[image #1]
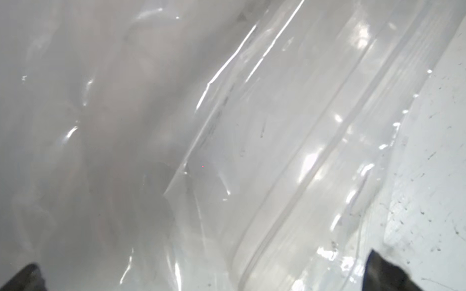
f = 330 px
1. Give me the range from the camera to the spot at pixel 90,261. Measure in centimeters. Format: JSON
{"estimate_cm": 18.5}
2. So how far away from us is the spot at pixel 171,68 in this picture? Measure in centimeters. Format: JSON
{"estimate_cm": 19.0}
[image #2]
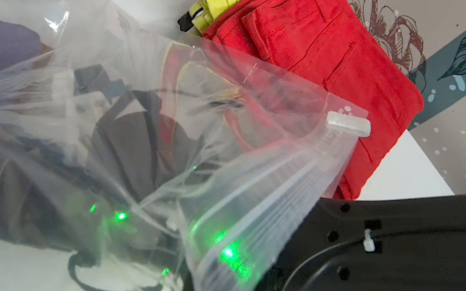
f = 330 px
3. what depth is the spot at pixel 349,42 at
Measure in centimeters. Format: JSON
{"estimate_cm": 46.1}
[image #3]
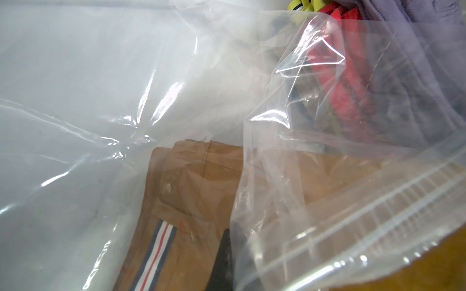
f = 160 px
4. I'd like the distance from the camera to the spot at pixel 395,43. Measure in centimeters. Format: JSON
{"estimate_cm": 15.8}
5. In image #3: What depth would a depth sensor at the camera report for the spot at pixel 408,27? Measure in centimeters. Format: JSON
{"estimate_cm": 15.8}
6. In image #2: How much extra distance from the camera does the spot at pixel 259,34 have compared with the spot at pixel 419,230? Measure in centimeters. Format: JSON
{"estimate_cm": 18.8}
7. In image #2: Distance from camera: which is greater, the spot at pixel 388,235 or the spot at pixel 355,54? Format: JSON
{"estimate": "spot at pixel 355,54"}
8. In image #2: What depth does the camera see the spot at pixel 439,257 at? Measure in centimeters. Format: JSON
{"estimate_cm": 17.0}
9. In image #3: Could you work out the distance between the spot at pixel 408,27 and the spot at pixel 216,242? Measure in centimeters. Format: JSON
{"estimate_cm": 26.4}
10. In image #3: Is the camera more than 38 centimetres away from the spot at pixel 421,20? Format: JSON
{"estimate": false}
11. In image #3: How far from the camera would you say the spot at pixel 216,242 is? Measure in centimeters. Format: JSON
{"estimate_cm": 14.4}
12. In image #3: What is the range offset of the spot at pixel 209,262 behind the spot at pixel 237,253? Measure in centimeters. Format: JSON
{"estimate_cm": 6.5}
